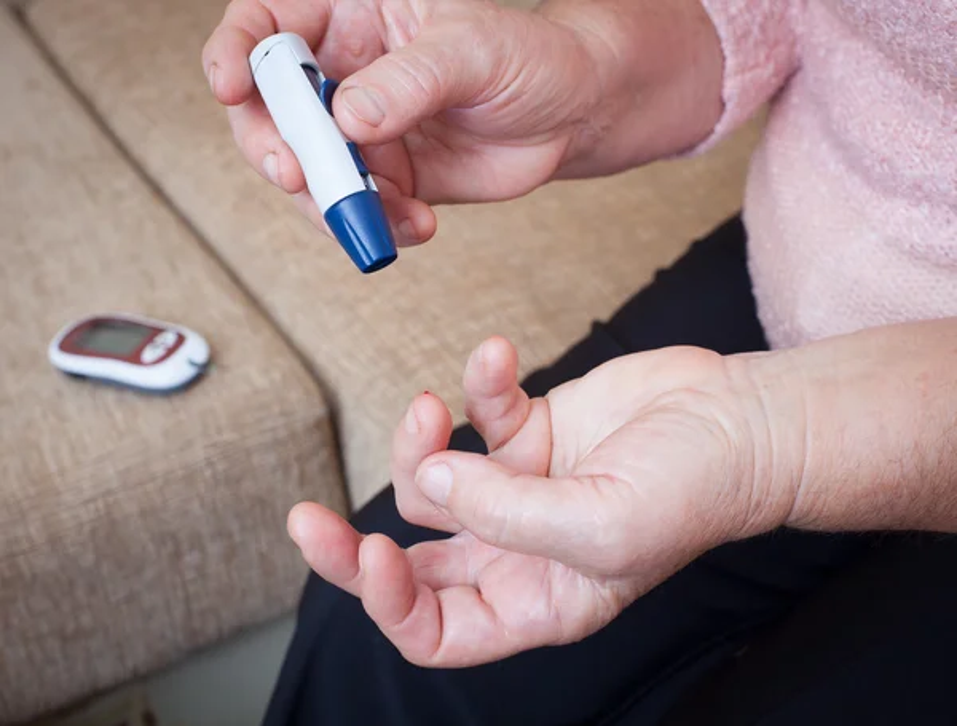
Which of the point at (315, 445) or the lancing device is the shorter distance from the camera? lancing device
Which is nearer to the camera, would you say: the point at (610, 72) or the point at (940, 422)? point at (940, 422)
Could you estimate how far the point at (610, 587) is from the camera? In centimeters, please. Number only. 50.0
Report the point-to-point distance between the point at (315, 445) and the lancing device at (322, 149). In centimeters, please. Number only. 25.0
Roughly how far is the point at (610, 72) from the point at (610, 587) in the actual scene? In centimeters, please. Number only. 22.3
